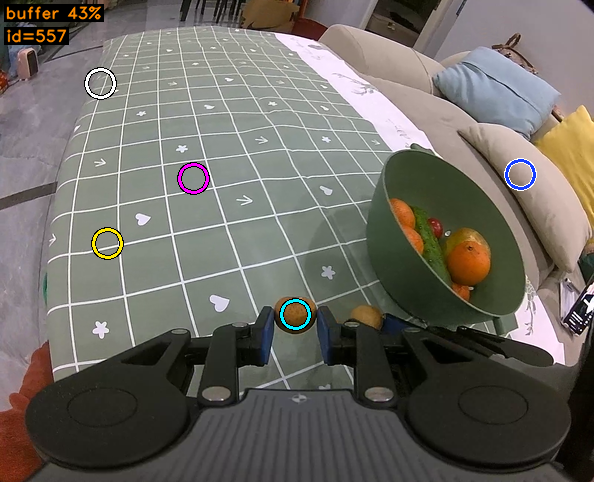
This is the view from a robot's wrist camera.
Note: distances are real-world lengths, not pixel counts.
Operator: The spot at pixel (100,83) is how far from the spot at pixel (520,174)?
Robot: 86.2 cm
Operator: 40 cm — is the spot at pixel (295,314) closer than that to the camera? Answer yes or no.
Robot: Yes
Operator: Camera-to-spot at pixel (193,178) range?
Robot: 26.4 cm from the camera.
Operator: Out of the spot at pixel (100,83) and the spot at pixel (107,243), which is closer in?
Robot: It looks like the spot at pixel (107,243) is nearer.
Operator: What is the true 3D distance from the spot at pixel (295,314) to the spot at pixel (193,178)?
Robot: Best guess: 19.0 cm.
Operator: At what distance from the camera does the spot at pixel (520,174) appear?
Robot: 46.3 cm or so.
